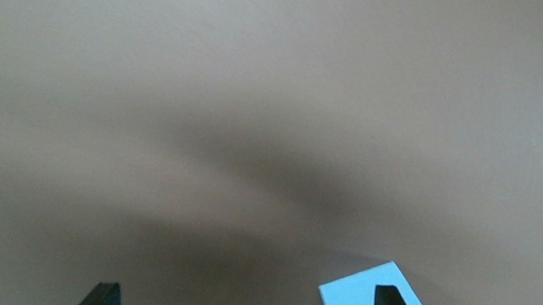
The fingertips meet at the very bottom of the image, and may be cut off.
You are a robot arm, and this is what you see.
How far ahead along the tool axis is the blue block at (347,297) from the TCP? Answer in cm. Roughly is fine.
10
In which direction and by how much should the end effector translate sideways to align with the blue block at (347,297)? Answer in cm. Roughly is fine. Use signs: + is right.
5
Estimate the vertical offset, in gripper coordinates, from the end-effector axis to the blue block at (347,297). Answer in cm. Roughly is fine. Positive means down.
5
